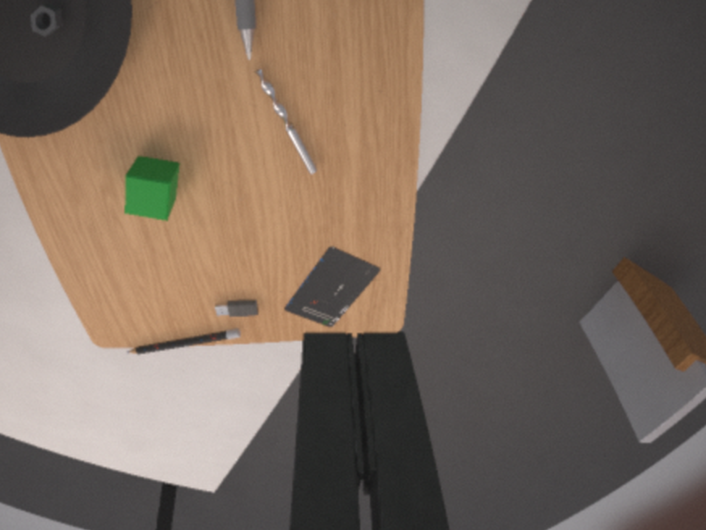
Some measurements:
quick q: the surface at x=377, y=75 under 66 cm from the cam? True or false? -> true
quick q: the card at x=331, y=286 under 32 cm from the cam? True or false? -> false
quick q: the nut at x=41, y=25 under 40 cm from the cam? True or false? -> true
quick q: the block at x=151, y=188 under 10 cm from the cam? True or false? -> false
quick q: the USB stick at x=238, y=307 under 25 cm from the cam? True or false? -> false
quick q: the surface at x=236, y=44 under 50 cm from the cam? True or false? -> true
